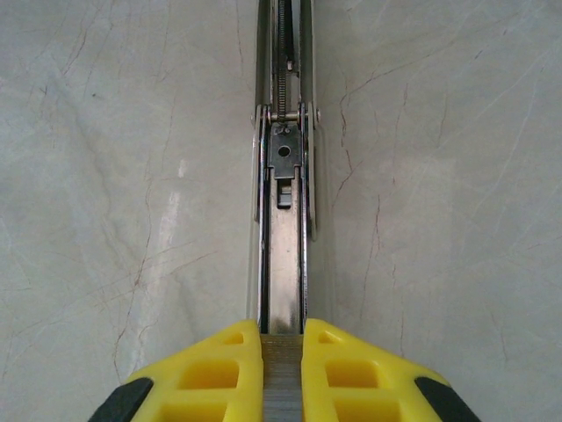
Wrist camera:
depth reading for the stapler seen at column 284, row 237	11.5 cm
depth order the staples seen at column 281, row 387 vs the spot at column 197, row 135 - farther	the spot at column 197, row 135
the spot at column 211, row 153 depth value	15.8 cm
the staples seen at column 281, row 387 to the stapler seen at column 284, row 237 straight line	4.5 cm
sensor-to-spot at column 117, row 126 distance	17.0 cm
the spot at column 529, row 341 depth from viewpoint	12.0 cm
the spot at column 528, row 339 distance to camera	12.0 cm
